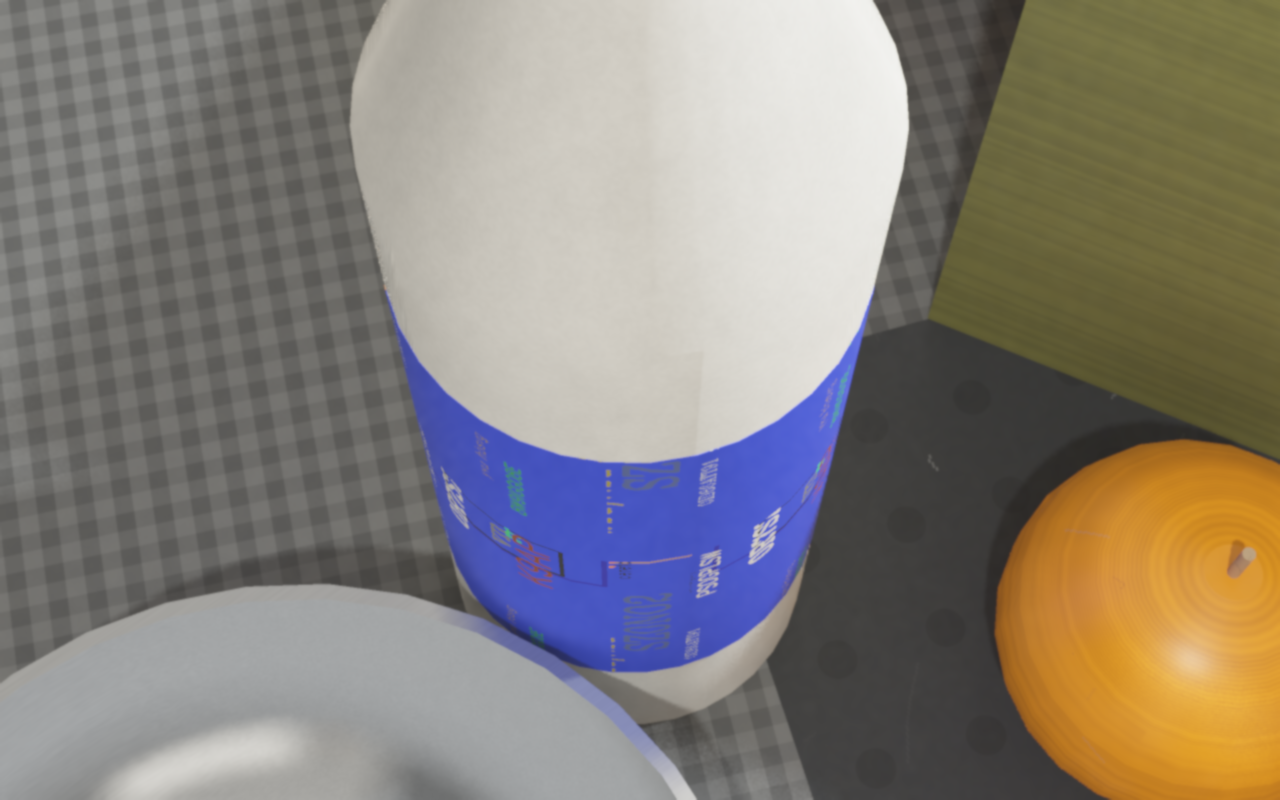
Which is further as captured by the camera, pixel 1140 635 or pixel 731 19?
pixel 1140 635

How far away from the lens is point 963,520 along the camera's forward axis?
0.45m

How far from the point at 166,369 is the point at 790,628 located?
0.15 metres

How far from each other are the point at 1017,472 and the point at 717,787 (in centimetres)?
9.9

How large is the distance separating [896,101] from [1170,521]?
0.462ft

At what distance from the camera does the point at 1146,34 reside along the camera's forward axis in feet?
1.13

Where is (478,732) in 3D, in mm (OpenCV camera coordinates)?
(-32, 66, 398)

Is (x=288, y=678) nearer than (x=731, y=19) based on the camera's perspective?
No

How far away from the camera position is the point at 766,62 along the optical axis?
0.23 meters

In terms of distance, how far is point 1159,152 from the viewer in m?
0.37

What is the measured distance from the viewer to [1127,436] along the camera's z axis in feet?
1.49

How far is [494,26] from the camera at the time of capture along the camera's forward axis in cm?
23.0

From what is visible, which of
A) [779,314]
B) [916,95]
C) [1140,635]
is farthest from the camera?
[916,95]

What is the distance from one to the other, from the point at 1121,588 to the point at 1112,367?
9.0 cm

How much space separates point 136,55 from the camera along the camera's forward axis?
0.49 meters

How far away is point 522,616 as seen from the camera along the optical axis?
1.235ft

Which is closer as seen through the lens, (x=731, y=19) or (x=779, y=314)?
(x=731, y=19)

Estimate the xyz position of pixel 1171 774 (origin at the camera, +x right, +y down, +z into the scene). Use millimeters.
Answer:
(99, 70, 374)

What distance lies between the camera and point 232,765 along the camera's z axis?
0.41 m

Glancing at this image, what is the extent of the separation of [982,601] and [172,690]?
0.17 meters

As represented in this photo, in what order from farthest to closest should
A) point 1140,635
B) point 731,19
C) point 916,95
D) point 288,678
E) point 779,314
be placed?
1. point 916,95
2. point 288,678
3. point 1140,635
4. point 779,314
5. point 731,19

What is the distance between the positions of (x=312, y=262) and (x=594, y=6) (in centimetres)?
26.1

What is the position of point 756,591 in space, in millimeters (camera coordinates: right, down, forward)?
(22, 36, 370)
